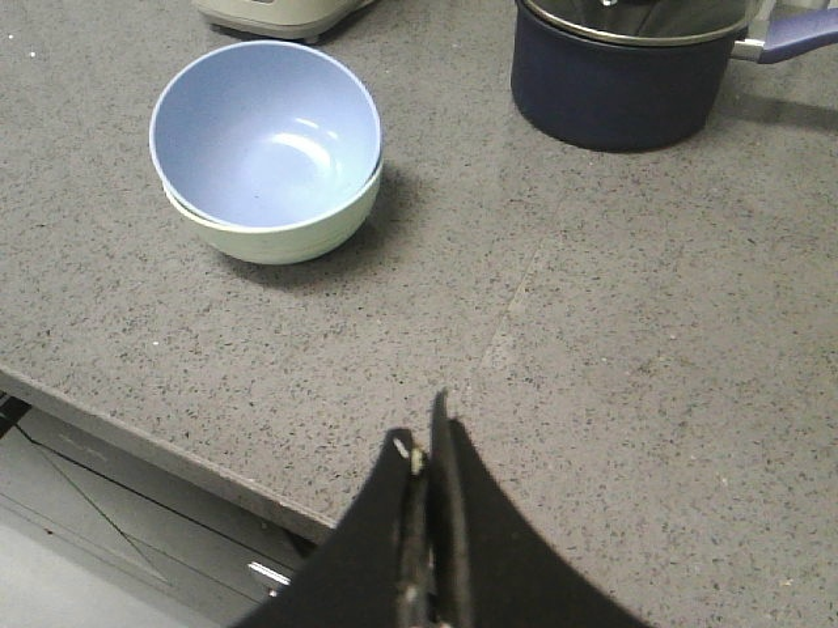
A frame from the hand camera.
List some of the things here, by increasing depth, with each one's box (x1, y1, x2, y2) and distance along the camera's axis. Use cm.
- light green bowl: [164, 161, 382, 264], 36.7 cm
- light blue bowl: [149, 41, 381, 228], 42.6 cm
- dark blue pot: [511, 0, 736, 152], 44.7 cm

